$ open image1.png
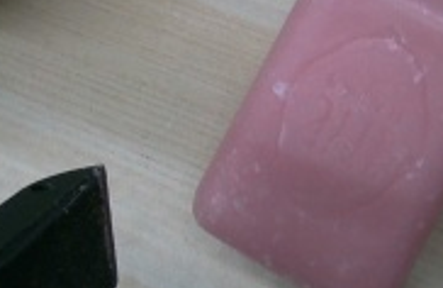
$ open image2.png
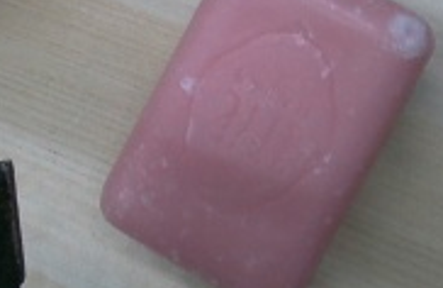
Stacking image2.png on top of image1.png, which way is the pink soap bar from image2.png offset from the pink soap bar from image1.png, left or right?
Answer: left
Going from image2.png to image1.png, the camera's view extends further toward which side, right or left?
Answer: left
